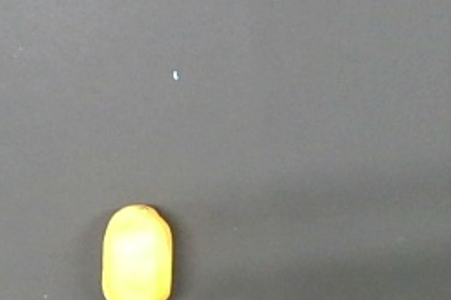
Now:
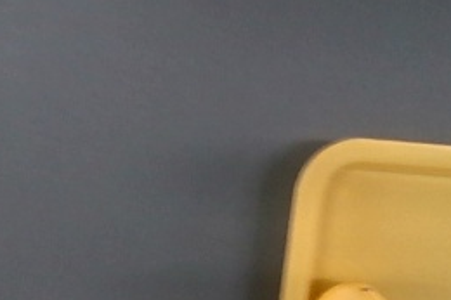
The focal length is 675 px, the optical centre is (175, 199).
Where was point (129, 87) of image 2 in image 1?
out of view
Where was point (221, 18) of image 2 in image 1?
out of view
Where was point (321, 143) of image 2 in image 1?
out of view
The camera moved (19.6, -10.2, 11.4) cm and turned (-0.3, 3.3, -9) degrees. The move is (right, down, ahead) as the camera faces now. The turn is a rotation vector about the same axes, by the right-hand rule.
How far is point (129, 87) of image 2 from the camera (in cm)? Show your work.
In image 1: out of view, so can't triangulate
Estimated depth ≈ 41.6 cm
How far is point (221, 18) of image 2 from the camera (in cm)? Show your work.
In image 1: out of view, so can't triangulate
Estimated depth ≈ 40.7 cm
